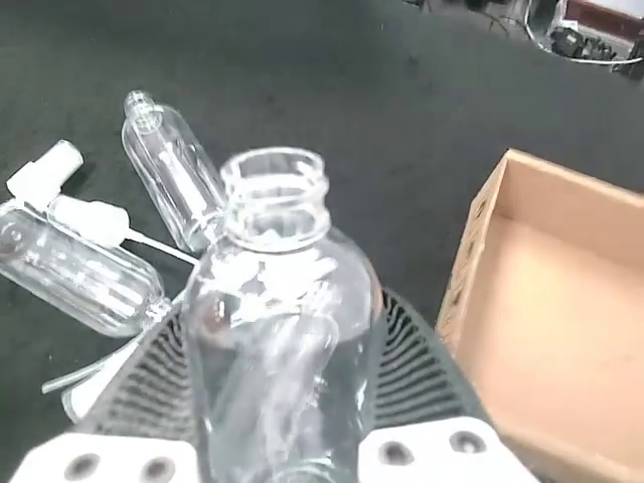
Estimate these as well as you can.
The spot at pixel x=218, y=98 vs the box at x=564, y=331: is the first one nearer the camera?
nope

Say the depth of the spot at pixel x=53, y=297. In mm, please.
The camera is 262 mm from the spot at pixel x=53, y=297.

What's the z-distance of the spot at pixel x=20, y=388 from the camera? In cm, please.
Roughly 24.1 cm.

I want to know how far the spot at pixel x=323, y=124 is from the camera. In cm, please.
Looks like 36.4 cm.

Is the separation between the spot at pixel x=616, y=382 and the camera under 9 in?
nope

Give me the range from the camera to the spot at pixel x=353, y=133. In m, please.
I'd say 0.362 m.

